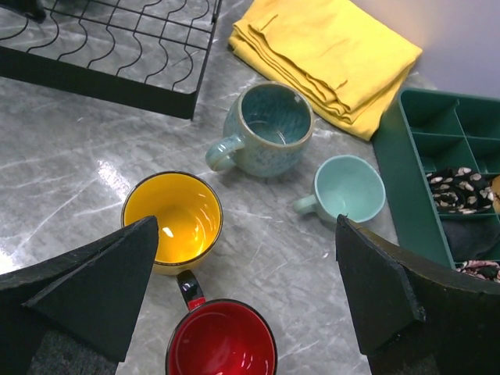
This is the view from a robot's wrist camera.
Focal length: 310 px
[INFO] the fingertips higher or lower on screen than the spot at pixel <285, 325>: higher
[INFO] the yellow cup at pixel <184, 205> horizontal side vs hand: left
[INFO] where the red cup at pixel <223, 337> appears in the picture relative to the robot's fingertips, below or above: below
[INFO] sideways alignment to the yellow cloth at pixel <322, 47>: 10.9 cm right
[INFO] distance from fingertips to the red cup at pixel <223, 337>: 21.9 cm
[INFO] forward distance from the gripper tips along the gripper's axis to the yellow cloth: 40.7 cm
